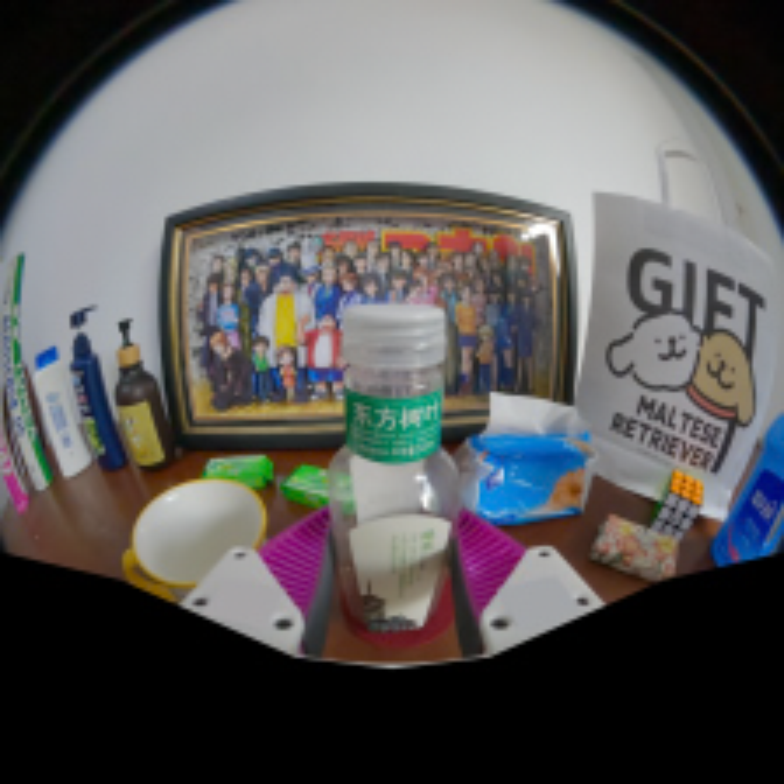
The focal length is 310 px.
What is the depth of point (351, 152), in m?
0.348
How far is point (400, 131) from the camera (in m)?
0.342
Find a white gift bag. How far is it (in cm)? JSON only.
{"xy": [638, 386], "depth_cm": 25.7}
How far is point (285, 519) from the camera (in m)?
0.268
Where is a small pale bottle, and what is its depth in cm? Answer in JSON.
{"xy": [393, 484], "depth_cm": 10.4}
